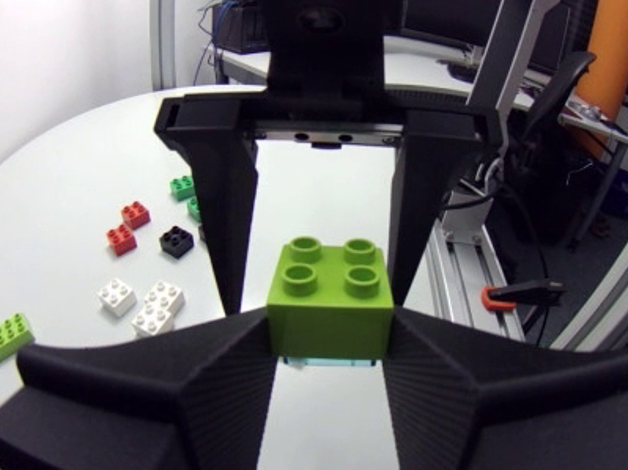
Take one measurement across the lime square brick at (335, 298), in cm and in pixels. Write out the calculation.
Physical size ≈ 3.2 cm
Opposite edges: (268, 296), (392, 300)
Size in the image = √((392 − 268)² + (300 − 296)²) = 124 px
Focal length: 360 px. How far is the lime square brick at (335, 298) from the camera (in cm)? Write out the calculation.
Depth = focal length × physical size / size in the image = 360 × 3.2 / 124 = 9.3 cm
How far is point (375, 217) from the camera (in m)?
0.517
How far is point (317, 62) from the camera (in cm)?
13.8
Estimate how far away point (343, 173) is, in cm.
60.9
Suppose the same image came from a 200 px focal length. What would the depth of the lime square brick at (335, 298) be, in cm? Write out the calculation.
Depth = focal length × physical size / size in the image = 200 × 3.2 / 124 = 5.2 cm
